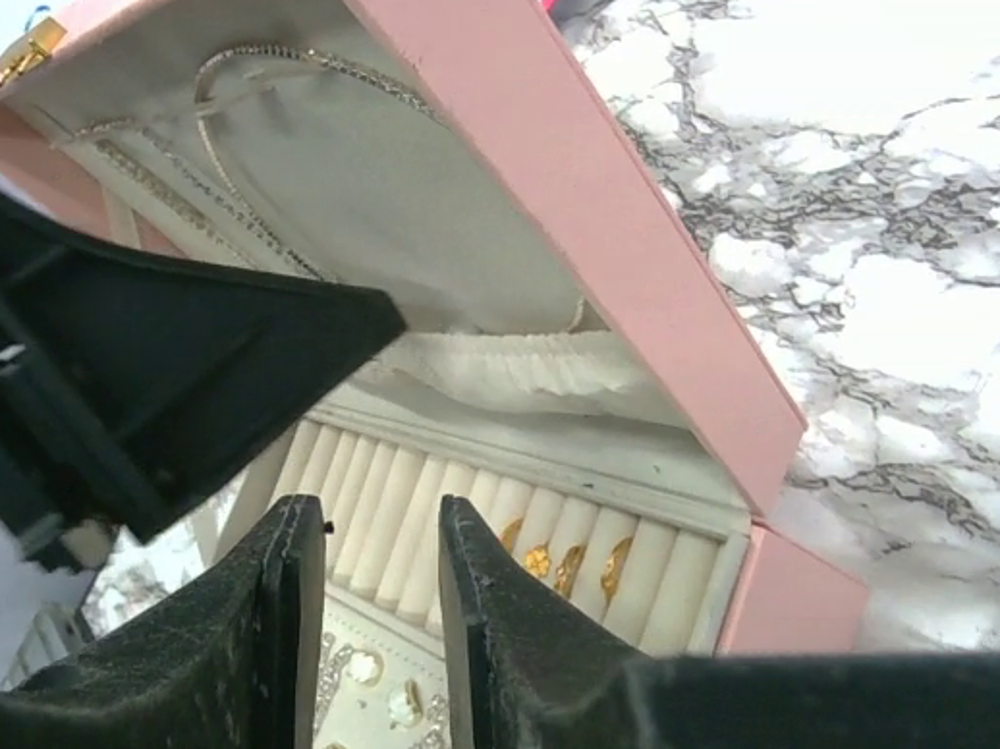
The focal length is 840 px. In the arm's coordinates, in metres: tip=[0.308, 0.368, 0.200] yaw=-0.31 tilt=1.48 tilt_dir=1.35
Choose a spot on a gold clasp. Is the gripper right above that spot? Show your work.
Gold clasp: pixel (31, 51)
Where the gripper would land: (794, 696)
Error right in the image ≈ -0.038 m
Error up in the image ≈ 0.099 m
Image right, in the arm's axes = (cos(yaw), sin(yaw)) = (cos(-0.31), sin(-0.31)) = (0.952, -0.305)
Image up, in the arm's axes = (-sin(yaw), cos(yaw)) = (0.305, 0.952)
Move = error right · image right + error up · image up = -0.038 · (0.952, -0.305) + 0.099 · (0.305, 0.952) = (-0.006, 0.106) m
Target = tip + move = (0.308, 0.368) + (-0.006, 0.106) = (0.302, 0.474) m
Length of the move = √((-0.006)² + 0.106²) = 0.106 m
Lined up (within 0.02 m)? 0.106 ≥ 0.02, so no
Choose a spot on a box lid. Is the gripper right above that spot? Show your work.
Box lid: pixel (315, 95)
Where the gripper would land: (794, 696)
Error right in the image ≈ 0.013 m (measured in the arm's xy plane; from this camera angle, the point appears left of the landing spot)
Error up in the image ≈ 0.074 m
Image right, in the arm's axes = (cos(yaw), sin(yaw)) = (cos(-0.31), sin(-0.31)) = (0.952, -0.305)
Image up, in the arm's axes = (-sin(yaw), cos(yaw)) = (0.305, 0.952)
Move = error right · image right + error up · image up = 0.013 · (0.952, -0.305) + 0.074 · (0.305, 0.952) = (0.035, 0.066) m
Target = tip + move = (0.308, 0.368) + (0.035, 0.066) = (0.343, 0.434) m
Length of the move = √(0.035² + 0.066²) = 0.075 m
Lined up (within 0.02 m)? 0.075 ≥ 0.02, so no
